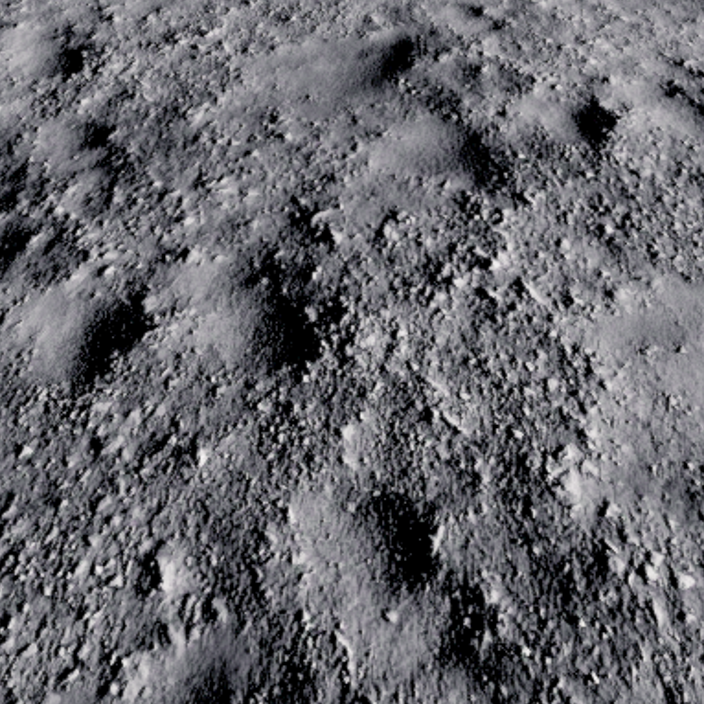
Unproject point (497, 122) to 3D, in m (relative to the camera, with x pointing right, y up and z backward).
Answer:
(1.18, 1.89, -4.84)

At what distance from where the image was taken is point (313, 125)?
481 centimetres

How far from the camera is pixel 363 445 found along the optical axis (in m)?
2.92

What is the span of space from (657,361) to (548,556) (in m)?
1.37

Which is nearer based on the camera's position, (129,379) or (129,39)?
(129,379)

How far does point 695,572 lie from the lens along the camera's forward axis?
2583 mm

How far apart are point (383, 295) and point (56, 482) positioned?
6.69ft

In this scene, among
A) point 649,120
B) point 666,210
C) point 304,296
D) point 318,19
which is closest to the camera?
point 304,296

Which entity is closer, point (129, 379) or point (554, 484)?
point (554, 484)

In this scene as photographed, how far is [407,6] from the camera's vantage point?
6323 millimetres

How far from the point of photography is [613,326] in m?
3.46

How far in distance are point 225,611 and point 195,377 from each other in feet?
4.09

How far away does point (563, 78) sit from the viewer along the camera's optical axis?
5.34m

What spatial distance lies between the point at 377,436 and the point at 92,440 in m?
1.44

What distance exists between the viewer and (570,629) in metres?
2.42

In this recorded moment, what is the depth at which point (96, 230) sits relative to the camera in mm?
3989

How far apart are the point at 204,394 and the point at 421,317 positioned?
1.32 metres

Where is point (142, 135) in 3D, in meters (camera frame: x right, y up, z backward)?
(-1.73, 1.78, -4.76)

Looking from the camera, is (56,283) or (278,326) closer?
(278,326)

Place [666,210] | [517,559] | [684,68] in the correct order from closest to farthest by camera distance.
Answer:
[517,559], [666,210], [684,68]

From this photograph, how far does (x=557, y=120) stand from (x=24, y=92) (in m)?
4.66

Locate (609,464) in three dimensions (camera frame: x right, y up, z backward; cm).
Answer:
(124, -54, -290)

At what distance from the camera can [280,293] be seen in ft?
11.8
